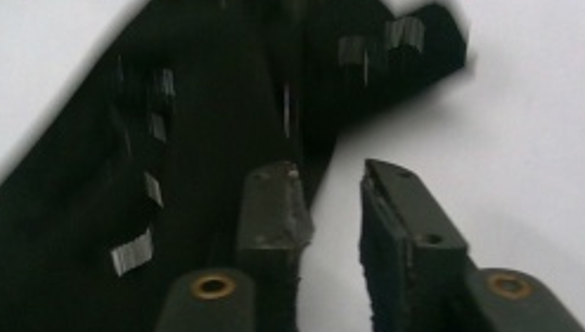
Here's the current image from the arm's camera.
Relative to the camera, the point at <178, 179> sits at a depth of 5.2 inches.
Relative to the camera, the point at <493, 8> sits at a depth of 7.3 inches.
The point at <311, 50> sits 6.0 inches from the camera.
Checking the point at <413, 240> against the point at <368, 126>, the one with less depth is the point at <413, 240>.
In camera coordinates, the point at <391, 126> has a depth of 6.5 inches.
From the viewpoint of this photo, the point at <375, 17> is 6.1 inches away.
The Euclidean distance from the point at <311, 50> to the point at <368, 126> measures 1.3 inches.
